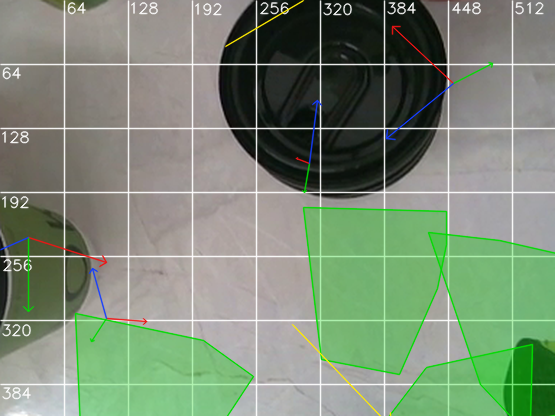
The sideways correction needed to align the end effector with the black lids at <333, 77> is 1.8 inches to the right.
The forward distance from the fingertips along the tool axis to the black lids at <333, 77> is 6.5 inches.
